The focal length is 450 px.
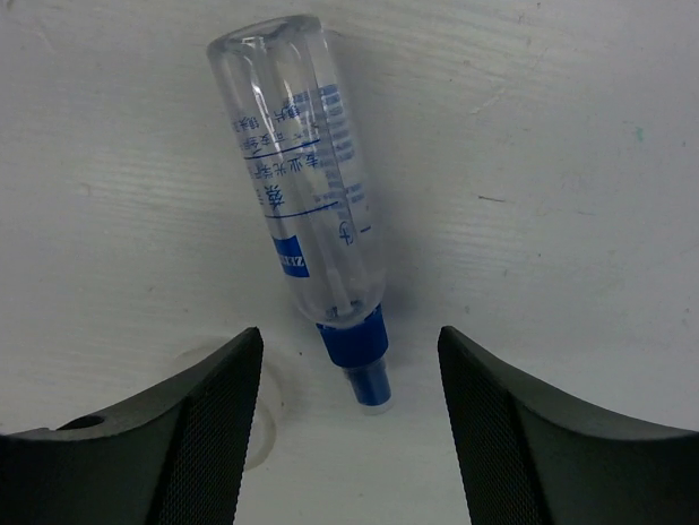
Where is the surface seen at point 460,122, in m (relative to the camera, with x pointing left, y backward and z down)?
(-0.036, -0.145, -0.045)

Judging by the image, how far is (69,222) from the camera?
0.512ft

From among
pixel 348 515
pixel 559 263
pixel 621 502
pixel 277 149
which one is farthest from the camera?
pixel 348 515

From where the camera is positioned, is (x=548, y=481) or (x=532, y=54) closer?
(x=548, y=481)

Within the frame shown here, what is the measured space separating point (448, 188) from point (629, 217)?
6.8cm

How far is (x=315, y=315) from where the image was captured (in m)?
0.14

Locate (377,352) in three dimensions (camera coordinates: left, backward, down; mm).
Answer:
(-10, -152, 31)

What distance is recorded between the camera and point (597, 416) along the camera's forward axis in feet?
0.24

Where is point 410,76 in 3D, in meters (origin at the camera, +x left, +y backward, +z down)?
(-0.019, -0.139, -0.058)

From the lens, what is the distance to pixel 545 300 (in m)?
0.17

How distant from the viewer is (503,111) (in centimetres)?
14.4

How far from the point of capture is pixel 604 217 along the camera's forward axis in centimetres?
15.9

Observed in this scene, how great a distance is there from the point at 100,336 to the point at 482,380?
0.15 metres

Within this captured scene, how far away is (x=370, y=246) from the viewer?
138mm

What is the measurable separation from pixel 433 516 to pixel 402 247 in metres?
0.15

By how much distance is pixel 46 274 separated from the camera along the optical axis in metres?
0.16

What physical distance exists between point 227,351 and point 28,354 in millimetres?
115

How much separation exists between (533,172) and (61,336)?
0.616 feet

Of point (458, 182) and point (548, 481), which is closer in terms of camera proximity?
point (548, 481)

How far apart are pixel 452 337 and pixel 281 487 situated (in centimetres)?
13.3

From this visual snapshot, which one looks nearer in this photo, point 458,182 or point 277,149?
point 277,149

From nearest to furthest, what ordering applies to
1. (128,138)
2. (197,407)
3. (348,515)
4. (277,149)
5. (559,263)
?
(197,407) < (277,149) < (128,138) < (559,263) < (348,515)

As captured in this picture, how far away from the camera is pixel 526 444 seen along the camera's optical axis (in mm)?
72
